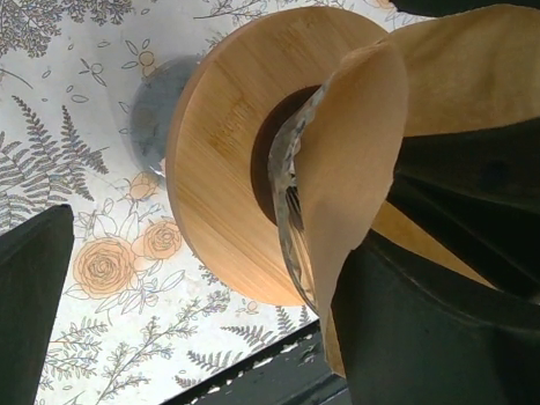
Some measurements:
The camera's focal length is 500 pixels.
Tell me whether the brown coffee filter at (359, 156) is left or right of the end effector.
right

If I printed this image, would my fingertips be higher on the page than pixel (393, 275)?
yes

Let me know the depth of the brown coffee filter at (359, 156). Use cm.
11.5 cm

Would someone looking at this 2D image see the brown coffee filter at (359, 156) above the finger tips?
yes

